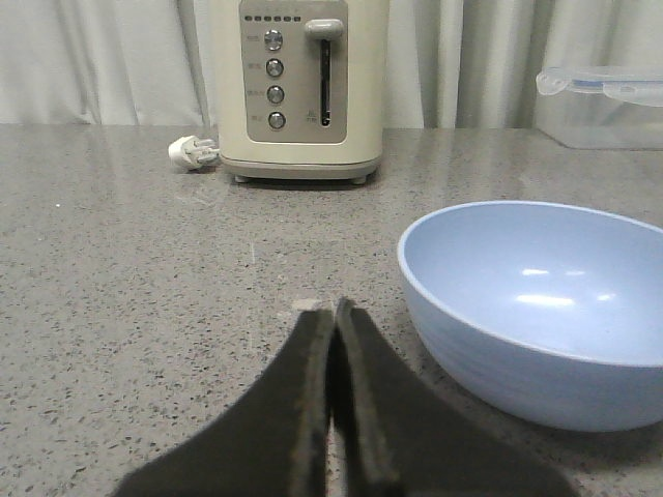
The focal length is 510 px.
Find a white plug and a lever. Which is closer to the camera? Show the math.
White plug: at (192, 152), depth ≈ 48.9 cm
Lever: at (325, 29), depth ≈ 37.2 cm
Comparison: 37.2 < 48.9
Answer: lever
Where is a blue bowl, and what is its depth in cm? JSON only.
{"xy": [539, 304], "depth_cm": 27.2}
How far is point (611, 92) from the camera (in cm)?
54.5
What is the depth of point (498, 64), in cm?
66.4
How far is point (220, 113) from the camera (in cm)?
43.9
